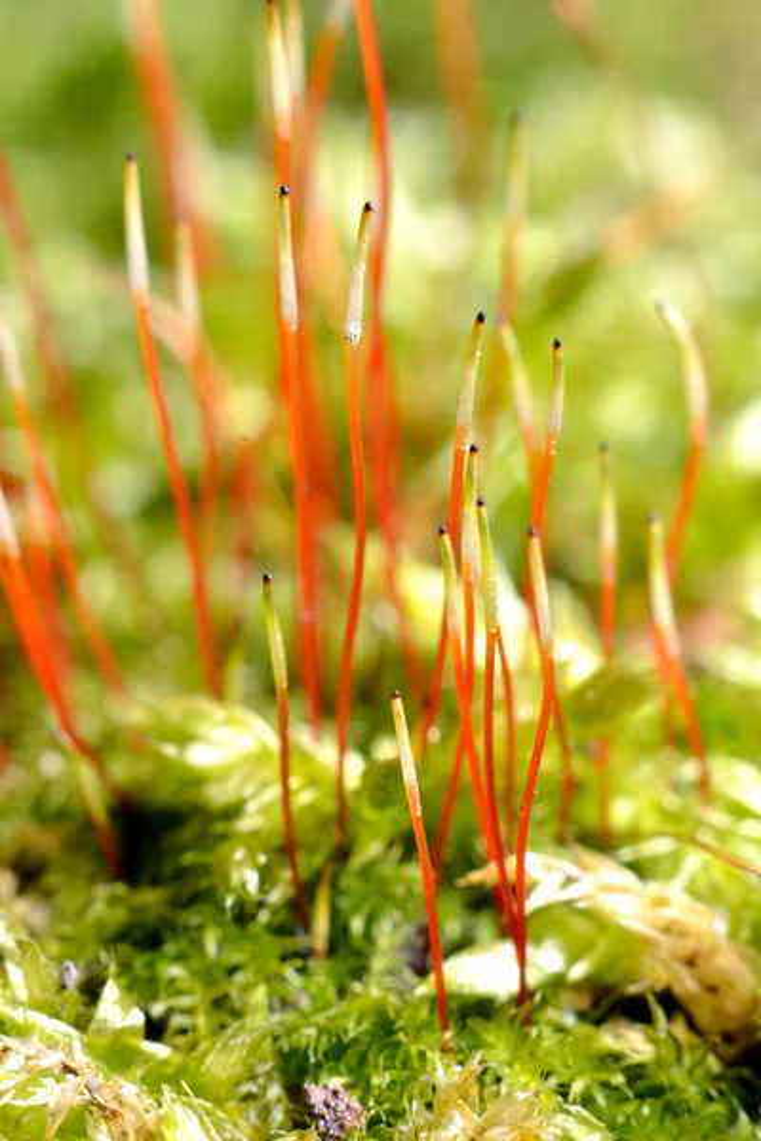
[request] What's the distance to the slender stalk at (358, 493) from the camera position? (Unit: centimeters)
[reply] 5.0 cm
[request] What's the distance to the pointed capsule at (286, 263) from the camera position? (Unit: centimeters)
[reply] 4.9 cm
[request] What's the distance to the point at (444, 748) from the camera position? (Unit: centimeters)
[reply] 5.4 cm
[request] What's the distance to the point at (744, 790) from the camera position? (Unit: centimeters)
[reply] 5.6 cm
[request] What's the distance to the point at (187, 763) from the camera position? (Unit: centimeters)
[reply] 5.5 cm
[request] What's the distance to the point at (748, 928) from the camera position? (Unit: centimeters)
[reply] 5.3 cm
